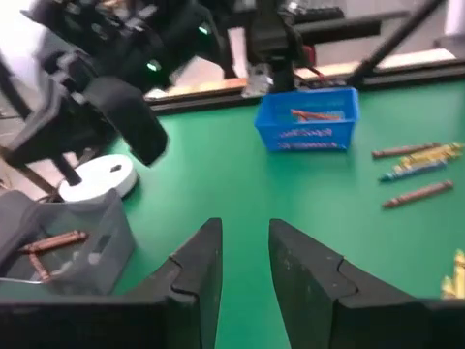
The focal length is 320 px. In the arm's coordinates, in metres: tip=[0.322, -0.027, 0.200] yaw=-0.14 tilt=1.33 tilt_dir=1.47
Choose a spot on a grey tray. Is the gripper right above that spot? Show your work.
Grey tray: at (20, 254)
Spot straight below the gripper: below the picture
Error right in the picture ≈ -0.329 m
Error up in the picture ≈ 0.223 m
Picture right, in the arm's axes = (cos(yaw), sin(yaw)) = (cos(-0.14), sin(-0.14)) = (0.990, -0.140)
Picture up, in the arm's axes = (-sin(yaw), cos(yaw)) = (0.140, 0.990)
Move = error right × picture right + error up × picture up = -0.329 × (0.990, -0.140) + 0.223 × (0.140, 0.990) = (-0.294, 0.267) m
Goal = tip + move = (0.322, -0.027) + (-0.294, 0.267) = (0.028, 0.240) m
Length of the move = √((-0.294)² + 0.267²) = 0.397 m
Lined up (within 0.02 m)? 0.397 ≥ 0.02, so no
